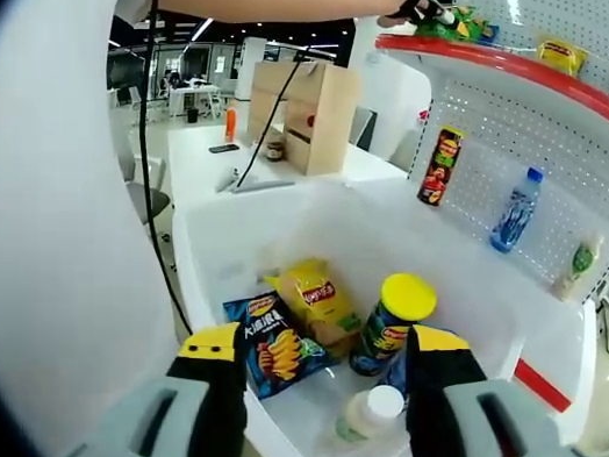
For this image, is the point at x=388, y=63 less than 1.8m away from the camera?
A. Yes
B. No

B. No

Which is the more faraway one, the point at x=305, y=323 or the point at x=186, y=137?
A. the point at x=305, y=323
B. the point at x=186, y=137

B. the point at x=186, y=137

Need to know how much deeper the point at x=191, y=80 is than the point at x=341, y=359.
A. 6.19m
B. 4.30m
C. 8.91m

B. 4.30m

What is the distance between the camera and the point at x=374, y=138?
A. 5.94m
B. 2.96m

B. 2.96m

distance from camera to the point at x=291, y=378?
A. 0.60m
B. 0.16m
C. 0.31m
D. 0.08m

C. 0.31m

